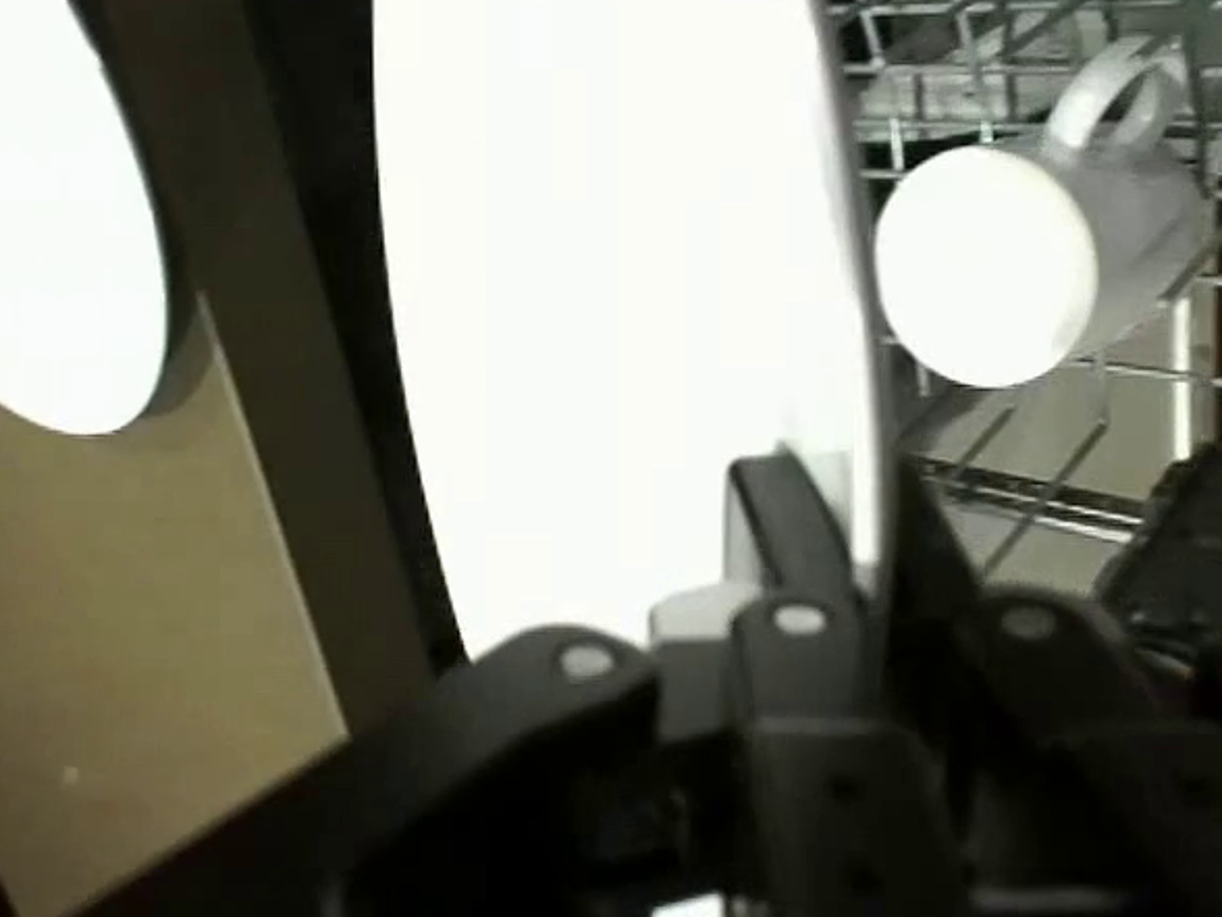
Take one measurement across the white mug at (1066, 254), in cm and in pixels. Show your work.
Real size ≈ 7.8 cm
Opposite edges: (1000, 148), (1118, 337)
Apparent size = √((1118 - 1000)² + (337 - 148)²) = 223 px
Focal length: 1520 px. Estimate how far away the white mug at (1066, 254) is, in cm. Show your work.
Distance = focal length × real size / apparent size = 1520 × 7.8 / 223 = 53.2 cm
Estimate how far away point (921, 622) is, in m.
0.143
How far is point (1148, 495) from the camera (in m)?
0.666
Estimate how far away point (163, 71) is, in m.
0.395
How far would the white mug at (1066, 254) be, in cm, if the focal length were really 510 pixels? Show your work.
Distance = focal length × real size / apparent size = 510 × 7.8 / 223 = 17.8 cm
